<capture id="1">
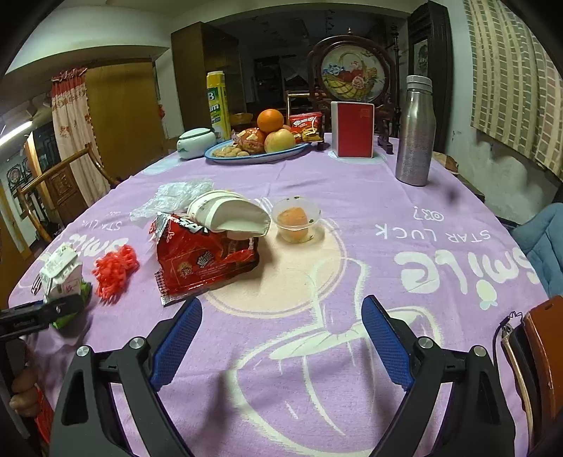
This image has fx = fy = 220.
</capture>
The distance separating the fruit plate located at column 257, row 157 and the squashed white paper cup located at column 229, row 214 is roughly 34 cm.
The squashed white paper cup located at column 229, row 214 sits 18 cm from the camera.
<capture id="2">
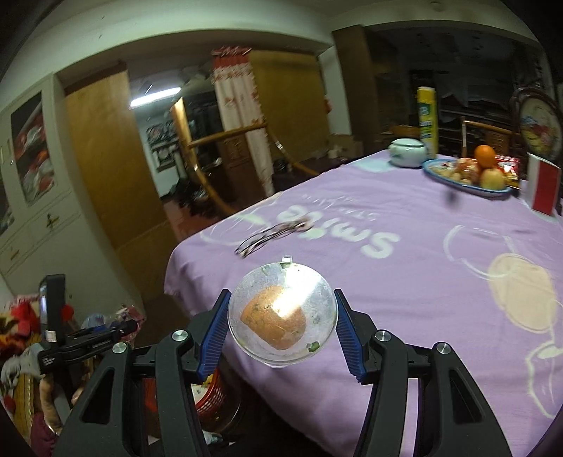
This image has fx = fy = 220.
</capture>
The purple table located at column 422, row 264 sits 25 cm from the camera.
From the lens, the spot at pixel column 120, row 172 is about 117 cm away.
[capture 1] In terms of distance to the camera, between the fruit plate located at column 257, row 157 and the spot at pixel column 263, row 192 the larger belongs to the fruit plate located at column 257, row 157.
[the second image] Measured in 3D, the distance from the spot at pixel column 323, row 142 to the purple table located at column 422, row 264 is 259 cm.
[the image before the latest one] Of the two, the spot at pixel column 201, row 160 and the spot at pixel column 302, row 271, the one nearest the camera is the spot at pixel column 302, row 271.
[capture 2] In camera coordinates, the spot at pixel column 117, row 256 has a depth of 131 cm.
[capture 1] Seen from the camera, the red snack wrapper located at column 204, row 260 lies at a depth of 19 cm.
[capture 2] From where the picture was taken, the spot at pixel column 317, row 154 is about 246 cm away.
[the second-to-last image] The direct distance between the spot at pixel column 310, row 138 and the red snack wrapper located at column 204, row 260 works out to 47 cm.
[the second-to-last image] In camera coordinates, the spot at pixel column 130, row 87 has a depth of 142 cm.
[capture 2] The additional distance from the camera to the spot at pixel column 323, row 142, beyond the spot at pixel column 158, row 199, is 104 cm.
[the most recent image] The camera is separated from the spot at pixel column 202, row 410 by 29 cm.
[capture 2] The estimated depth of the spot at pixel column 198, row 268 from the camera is 31 cm.
